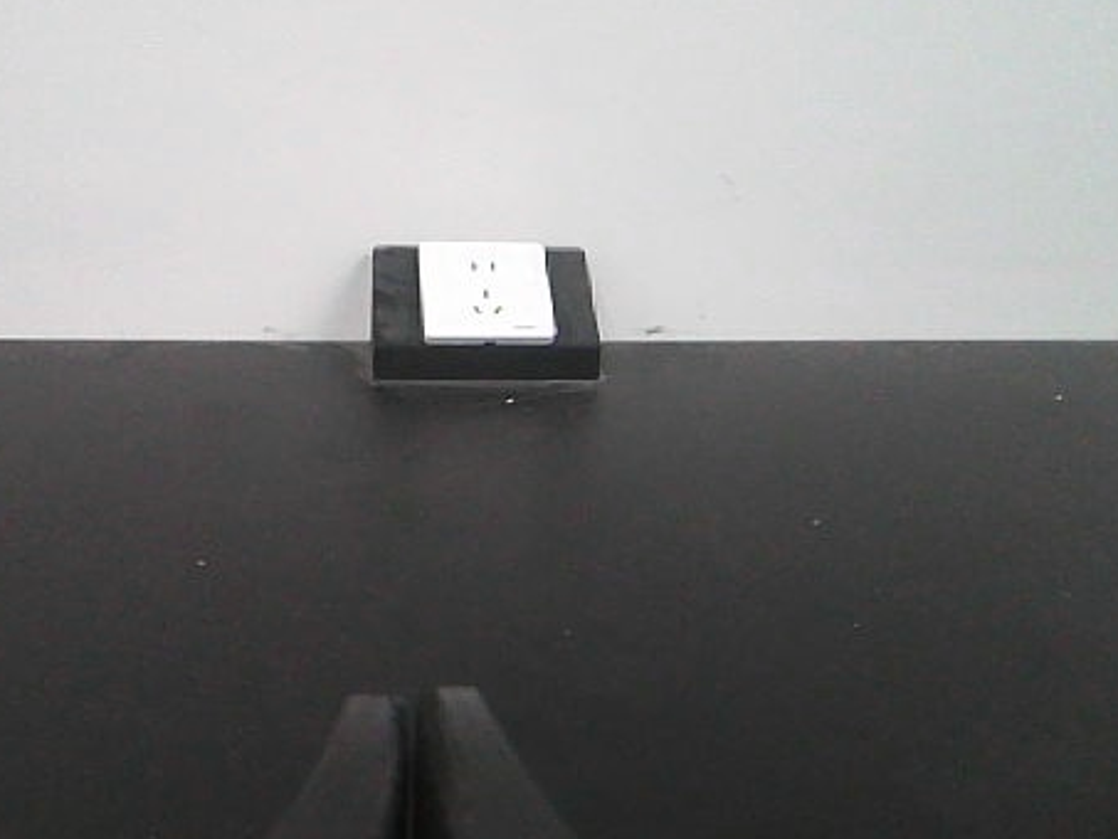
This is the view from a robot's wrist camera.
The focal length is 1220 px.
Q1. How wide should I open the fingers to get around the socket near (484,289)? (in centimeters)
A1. 8.3 cm.

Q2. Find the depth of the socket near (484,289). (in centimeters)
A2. 78.3 cm.

